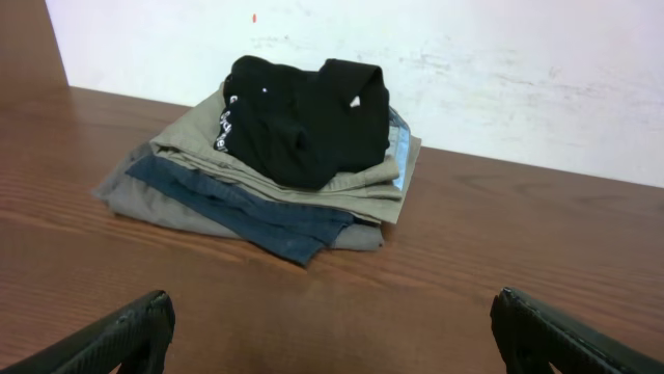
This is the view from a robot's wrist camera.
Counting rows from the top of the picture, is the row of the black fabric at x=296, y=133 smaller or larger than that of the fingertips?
Smaller
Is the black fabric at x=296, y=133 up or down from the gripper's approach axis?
Down
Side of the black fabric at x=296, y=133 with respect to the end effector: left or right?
Left
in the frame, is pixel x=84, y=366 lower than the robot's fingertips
Yes
